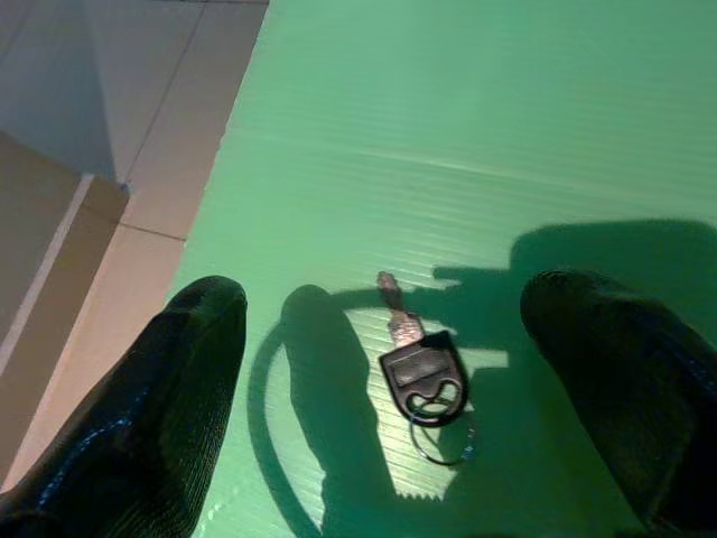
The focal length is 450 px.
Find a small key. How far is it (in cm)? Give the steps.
Position in the image: (424, 361)
Edges: (386, 272), (444, 425)
Span in the image = sqrt((444 - 386)^2 + (425 - 272)^2) = 164 px
Physical span ≈ 4.2 cm
Depth = focal length * physical span / span in the image = 450 * 4.2 / 164 = 11.5 cm
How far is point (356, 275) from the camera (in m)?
0.13
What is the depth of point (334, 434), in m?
0.12
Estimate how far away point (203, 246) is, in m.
0.14
